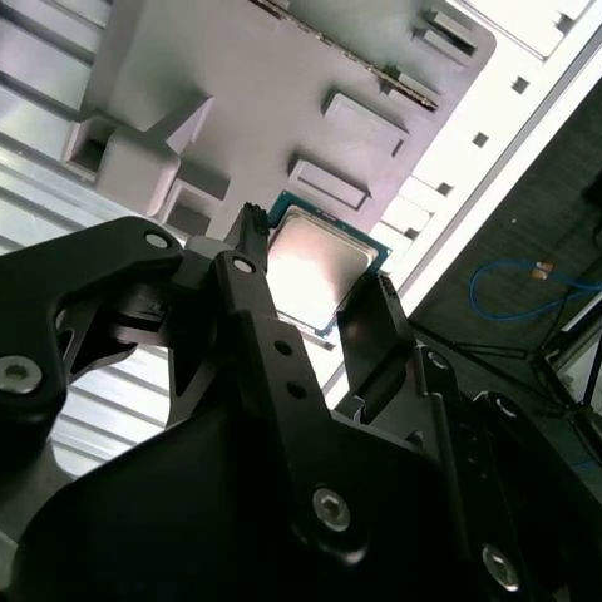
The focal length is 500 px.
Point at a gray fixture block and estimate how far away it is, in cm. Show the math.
Location: (345, 113)
Edge pixels: (328, 103), (401, 145)
Apparent span = √((401 - 328)² + (145 - 103)²) = 84 px
Real span ≈ 5.6 cm
Depth = focal length × real span / apparent span = 500 × 5.6 / 84 = 33.3 cm
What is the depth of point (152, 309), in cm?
10.6
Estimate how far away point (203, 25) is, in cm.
30.1
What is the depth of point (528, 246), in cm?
129.4
